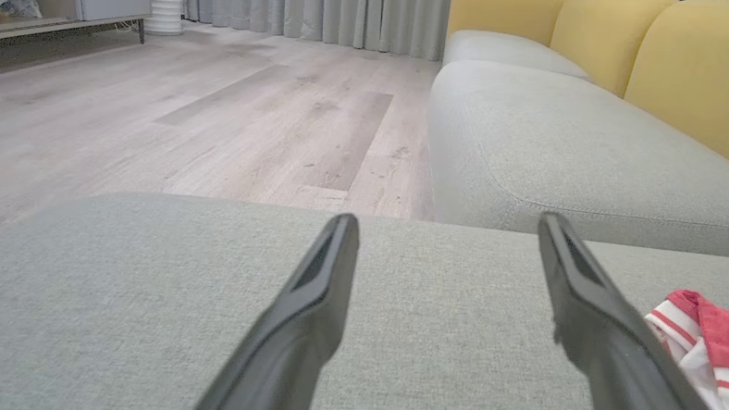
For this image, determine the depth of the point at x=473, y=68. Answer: 129.5 centimetres
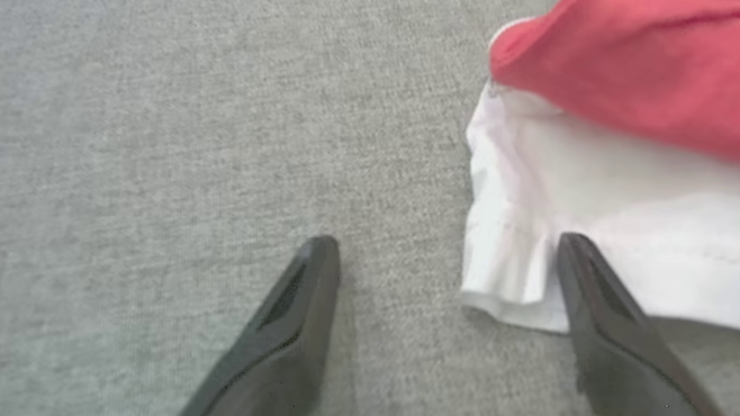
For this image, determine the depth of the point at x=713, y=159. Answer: 9.6 centimetres
